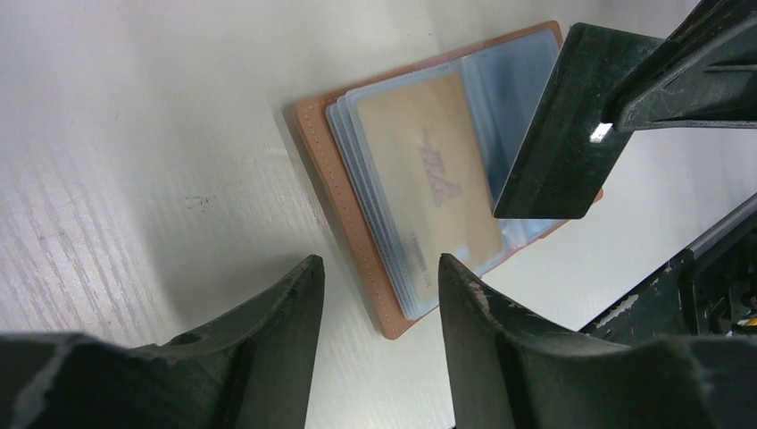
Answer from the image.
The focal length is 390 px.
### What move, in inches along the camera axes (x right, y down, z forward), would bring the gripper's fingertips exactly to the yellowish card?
(0.6, -2.2, 0.3)

